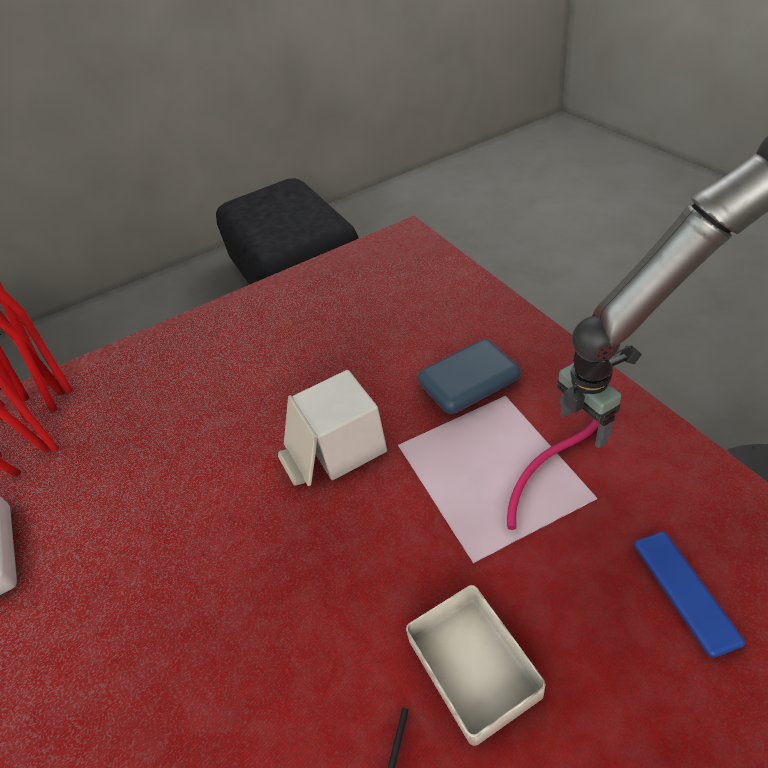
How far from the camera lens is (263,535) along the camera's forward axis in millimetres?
1118

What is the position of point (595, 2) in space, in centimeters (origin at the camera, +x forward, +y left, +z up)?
(331.5, -118.4, 213.6)

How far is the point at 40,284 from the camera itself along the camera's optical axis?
294.5 cm

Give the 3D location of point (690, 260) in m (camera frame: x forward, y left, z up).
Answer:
(0.860, -0.445, 0.179)

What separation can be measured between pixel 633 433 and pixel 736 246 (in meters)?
2.00

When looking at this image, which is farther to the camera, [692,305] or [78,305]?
[78,305]

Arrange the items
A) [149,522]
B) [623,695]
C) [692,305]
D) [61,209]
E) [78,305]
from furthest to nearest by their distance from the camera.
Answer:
[78,305], [61,209], [692,305], [149,522], [623,695]

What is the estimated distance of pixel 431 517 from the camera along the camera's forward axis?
1.09 meters

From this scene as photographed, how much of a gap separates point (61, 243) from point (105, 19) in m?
1.02

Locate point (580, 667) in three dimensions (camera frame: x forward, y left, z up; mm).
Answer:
(883, -293, -423)

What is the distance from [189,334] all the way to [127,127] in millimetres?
1688

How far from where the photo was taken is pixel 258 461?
1.25 m

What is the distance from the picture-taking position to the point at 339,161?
3.35 m

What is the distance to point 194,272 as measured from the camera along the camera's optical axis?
10.326 feet

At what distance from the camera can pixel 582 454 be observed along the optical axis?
1.15 m

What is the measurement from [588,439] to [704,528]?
0.25m

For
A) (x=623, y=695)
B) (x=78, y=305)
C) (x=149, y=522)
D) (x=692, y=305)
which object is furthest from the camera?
(x=78, y=305)

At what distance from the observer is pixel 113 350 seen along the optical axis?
1582mm

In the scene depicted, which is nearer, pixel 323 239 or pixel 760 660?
pixel 760 660

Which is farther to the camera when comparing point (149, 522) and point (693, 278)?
point (693, 278)

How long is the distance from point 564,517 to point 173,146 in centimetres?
265.3

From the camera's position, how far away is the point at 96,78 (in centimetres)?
256.2

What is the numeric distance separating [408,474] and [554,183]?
2.62 metres
